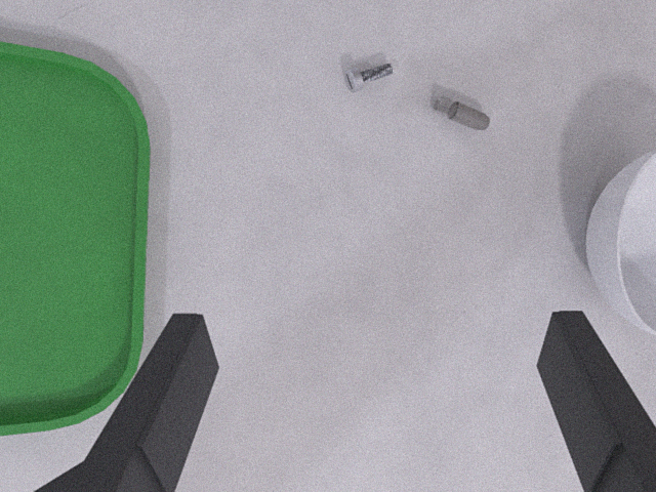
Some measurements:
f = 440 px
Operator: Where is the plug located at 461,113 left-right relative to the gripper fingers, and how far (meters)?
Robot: 0.065 m right.
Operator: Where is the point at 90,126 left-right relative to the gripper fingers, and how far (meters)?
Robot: 0.159 m left.
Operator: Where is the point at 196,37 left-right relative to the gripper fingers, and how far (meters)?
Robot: 0.109 m left.
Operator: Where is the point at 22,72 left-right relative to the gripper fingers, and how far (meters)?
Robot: 0.187 m left.
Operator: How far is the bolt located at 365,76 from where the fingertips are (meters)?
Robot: About 0.233 m.
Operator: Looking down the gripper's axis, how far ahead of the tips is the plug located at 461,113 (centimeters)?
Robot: About 24.9 cm.
